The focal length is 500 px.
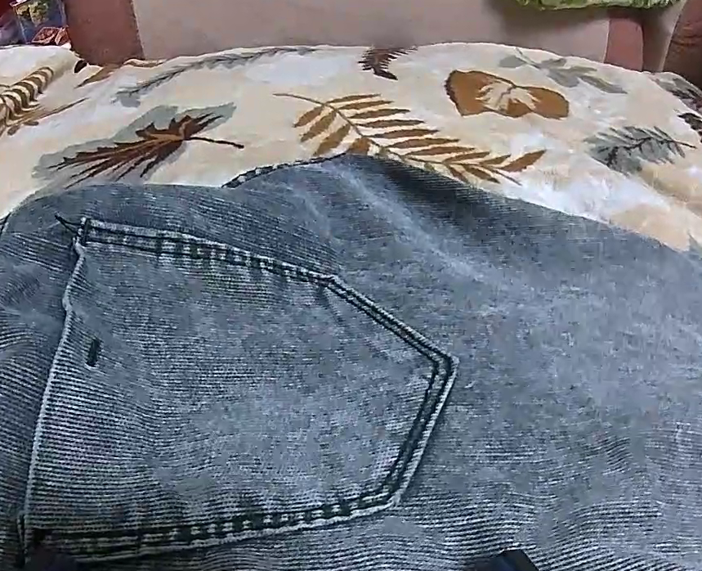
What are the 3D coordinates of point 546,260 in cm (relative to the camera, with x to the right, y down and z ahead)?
(9.0, -1.5, 22.2)

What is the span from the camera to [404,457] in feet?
0.445

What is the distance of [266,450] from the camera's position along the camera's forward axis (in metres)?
0.130

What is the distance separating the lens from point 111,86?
16.24 inches

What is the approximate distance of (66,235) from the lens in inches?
6.22

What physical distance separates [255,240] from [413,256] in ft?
0.208

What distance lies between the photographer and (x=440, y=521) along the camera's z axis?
0.119 m

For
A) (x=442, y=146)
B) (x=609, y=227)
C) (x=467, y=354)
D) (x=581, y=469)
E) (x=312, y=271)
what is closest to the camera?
(x=581, y=469)

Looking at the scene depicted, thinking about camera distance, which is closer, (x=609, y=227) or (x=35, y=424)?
(x=35, y=424)

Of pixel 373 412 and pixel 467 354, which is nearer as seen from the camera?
pixel 373 412

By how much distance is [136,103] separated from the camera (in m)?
0.377

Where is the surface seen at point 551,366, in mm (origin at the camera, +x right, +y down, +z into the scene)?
(73, 26, 172)

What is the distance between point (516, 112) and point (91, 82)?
0.412m

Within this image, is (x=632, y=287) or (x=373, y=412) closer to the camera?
(x=373, y=412)

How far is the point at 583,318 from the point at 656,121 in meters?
0.405

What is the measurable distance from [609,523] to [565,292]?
109mm

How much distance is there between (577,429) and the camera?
15.1 centimetres

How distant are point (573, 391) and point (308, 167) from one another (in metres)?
0.151

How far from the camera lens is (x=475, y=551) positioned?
0.111 m

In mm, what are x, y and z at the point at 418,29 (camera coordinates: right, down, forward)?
(94, -329, 579)

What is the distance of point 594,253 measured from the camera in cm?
22.3

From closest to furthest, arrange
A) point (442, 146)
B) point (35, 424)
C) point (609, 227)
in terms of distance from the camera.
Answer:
point (35, 424), point (609, 227), point (442, 146)
